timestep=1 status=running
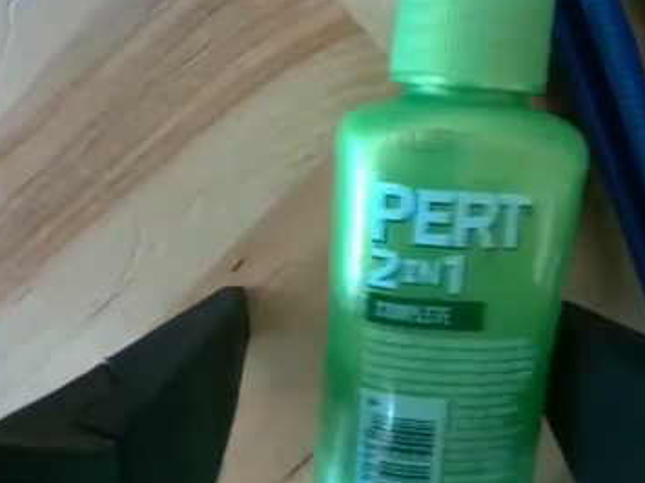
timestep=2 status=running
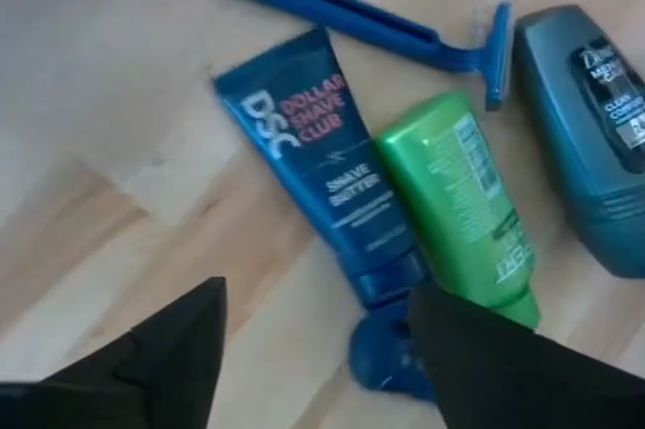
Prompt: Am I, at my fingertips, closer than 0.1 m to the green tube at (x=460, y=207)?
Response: Yes.

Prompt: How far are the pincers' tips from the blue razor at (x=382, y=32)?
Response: About 0.105 m.

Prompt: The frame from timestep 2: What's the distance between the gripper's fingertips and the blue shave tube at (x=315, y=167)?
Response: About 0.051 m.

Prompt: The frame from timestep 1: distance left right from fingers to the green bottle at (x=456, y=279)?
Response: Right 0.006 m.

